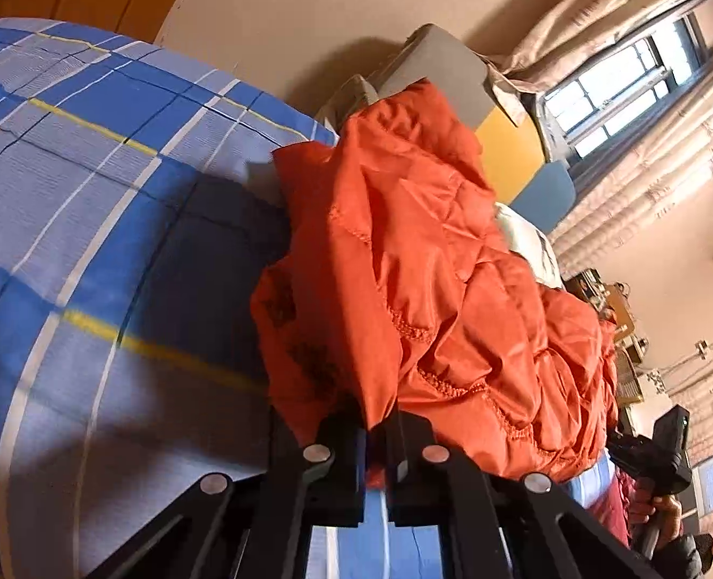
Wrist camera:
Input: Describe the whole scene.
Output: A black gripper holds a puffy, quilted red-orange garment above a bed with a blue plaid cover. Behind it are cushions or similar soft items in grey, yellow and blue, along with a window with pale curtains. At the right edge, a hand holds another black gripper-like device near the far end of the garment.
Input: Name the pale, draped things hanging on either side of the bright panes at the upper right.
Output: curtains
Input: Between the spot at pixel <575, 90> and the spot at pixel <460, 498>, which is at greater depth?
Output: the spot at pixel <575, 90>
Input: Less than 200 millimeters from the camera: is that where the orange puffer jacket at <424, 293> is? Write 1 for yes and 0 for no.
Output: 1
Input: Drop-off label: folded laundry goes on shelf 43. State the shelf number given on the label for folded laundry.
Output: 43
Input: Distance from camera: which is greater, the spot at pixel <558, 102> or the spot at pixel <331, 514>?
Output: the spot at pixel <558, 102>
